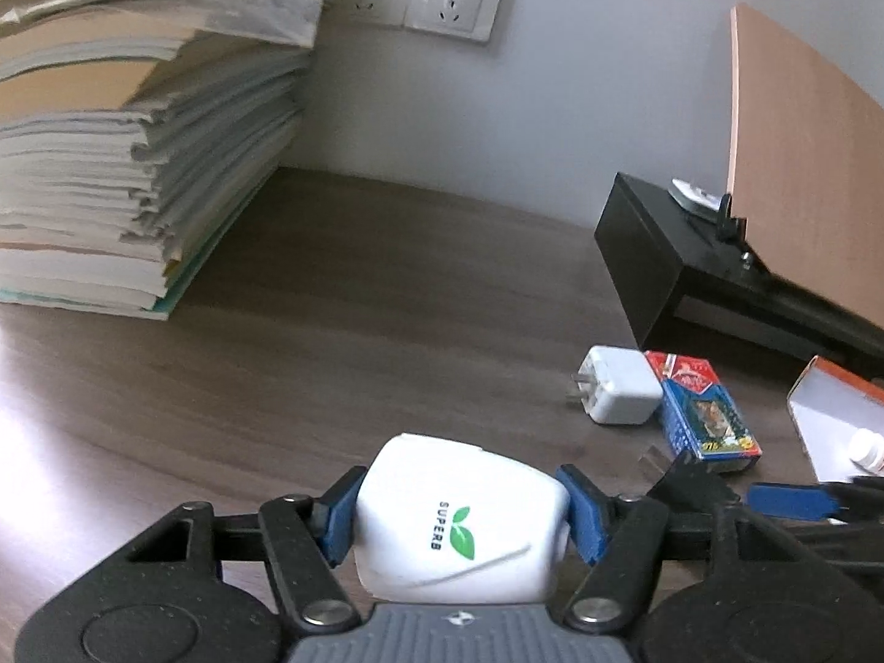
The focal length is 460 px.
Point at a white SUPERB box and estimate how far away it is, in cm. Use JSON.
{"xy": [459, 522], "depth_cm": 11.2}
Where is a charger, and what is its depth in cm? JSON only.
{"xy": [620, 384], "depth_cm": 24.1}
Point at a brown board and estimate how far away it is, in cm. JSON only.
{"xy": [828, 173], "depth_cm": 29.4}
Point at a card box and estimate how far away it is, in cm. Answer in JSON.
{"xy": [702, 413], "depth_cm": 25.3}
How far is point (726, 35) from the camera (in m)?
0.313
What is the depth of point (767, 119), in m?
0.282
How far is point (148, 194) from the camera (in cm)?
17.7
